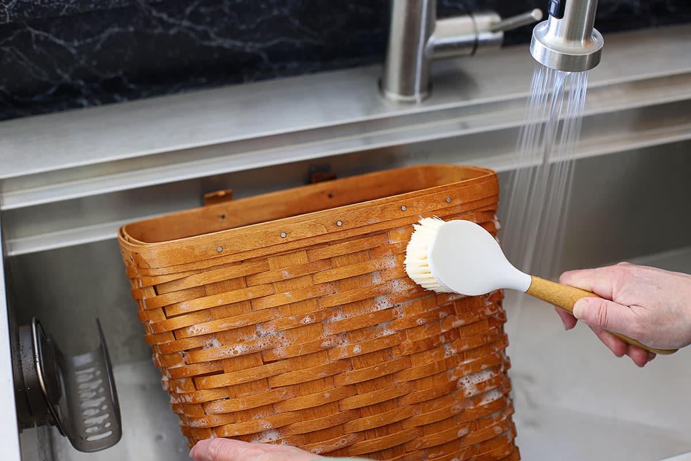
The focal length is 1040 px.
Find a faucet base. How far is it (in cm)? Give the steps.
Location: (404, 97)
Edge pixels: (379, 92), (428, 95)
Size in the image = √((428 - 379)² + (95 - 92)²) = 49 px
Physical size ≈ 5.0 cm
Depth = focal length · physical size / size in the image = 1040 · 5.0 / 49 = 106.1 cm
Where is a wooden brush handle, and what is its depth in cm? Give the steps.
Location: (570, 299)
Edge pixels: (531, 277), (672, 353)
Size in the image = √((672 - 531)² + (353 - 277)²) = 160 px
Physical size ≈ 13.5 cm
Depth = focal length · physical size / size in the image = 1040 · 13.5 / 160 = 87.8 cm
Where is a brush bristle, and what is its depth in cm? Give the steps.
Location: (420, 254)
Edge pixels: (422, 218), (422, 287)
Size in the image = 287 - 218 = 69 px
Physical size ≈ 5.8 cm
Depth = focal length · physical size / size in the image = 1040 · 5.8 / 69 = 87.4 cm
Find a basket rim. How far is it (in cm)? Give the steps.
Location: (300, 220)
Edge pixels: (121, 247), (494, 176)
Size in the image = √((494 - 121)² + (247 - 176)²) = 380 px
Physical size ≈ 31.3 cm
Depth = focal length · physical size / size in the image = 1040 · 31.3 / 380 = 85.7 cm
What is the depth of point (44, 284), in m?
0.98
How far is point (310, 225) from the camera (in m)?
0.85
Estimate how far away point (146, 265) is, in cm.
84.4
